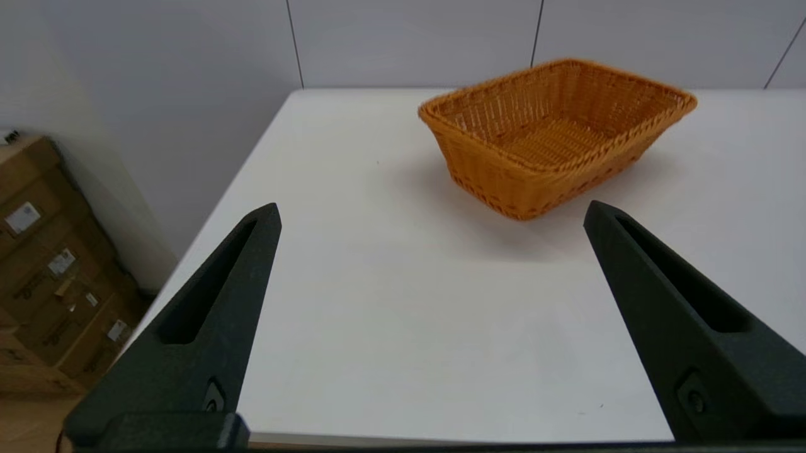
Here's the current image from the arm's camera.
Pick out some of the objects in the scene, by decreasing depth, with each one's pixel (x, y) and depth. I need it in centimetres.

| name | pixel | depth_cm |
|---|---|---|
| brown cardboard box | [101, 343] | 105.4 |
| brown cardboard box | [84, 251] | 97.8 |
| brown cardboard box | [19, 379] | 94.8 |
| brown cardboard box | [53, 328] | 91.4 |
| brown cardboard box | [29, 210] | 83.5 |
| brown cardboard box | [19, 274] | 82.4 |
| brown cardboard box | [22, 161] | 81.4 |
| brown wicker basket | [526, 143] | 56.3 |

